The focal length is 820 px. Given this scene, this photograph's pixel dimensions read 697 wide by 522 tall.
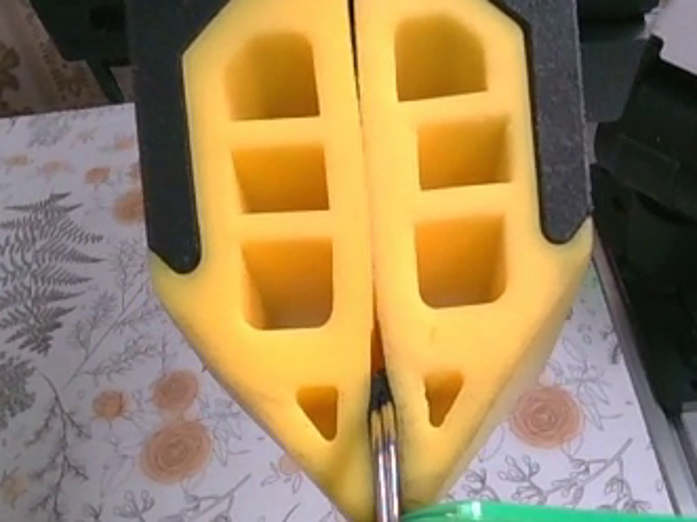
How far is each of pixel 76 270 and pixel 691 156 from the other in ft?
1.302

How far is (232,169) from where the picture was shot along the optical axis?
9.5 centimetres

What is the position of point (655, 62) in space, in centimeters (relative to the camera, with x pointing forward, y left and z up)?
(39.4, -15.0, 9.7)

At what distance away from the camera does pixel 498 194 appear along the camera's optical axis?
9.3cm

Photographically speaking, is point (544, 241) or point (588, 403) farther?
point (588, 403)

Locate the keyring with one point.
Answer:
[386, 459]

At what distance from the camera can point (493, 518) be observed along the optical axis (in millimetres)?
90

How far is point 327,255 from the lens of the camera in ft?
0.314

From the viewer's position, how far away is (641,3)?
136 mm

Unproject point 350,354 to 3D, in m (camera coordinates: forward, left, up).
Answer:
(0.092, 0.000, -0.010)

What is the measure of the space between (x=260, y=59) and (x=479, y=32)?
2.6cm

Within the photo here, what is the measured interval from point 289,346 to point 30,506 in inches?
15.91

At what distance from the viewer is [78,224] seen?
0.598 meters

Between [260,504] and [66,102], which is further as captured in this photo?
[66,102]

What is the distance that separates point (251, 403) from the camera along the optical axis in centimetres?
9.3

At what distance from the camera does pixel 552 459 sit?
0.421 m

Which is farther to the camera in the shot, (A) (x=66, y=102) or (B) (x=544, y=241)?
(A) (x=66, y=102)

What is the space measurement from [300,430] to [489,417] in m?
0.022
